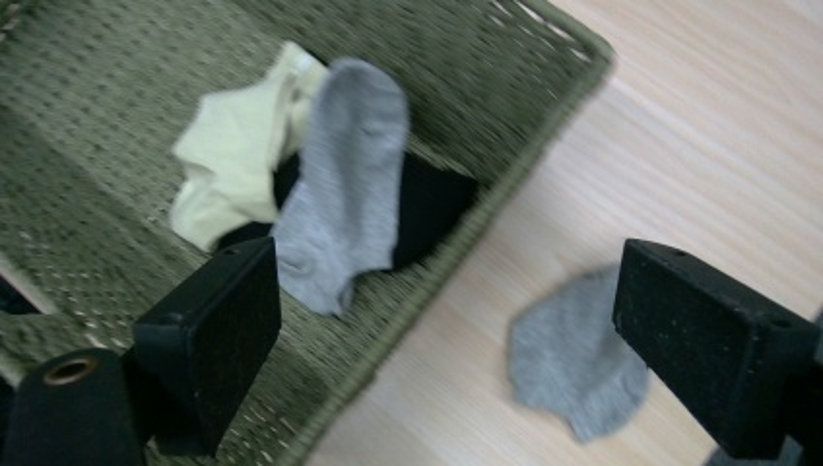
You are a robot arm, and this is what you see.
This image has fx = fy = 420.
Horizontally speaking, does the woven green basket at x=113, y=63 need to move left or right to be in the middle of the image?

right

If the robot picked up the woven green basket at x=113, y=63, which horizontal direction would it need to carry it to reach the light grey sock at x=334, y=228?

right

Is the light grey sock slimmer than 3 cm? Return a boolean.

false

For moving the woven green basket at x=113, y=63 to the light grey sock, state the direction in the image: up or down.

down

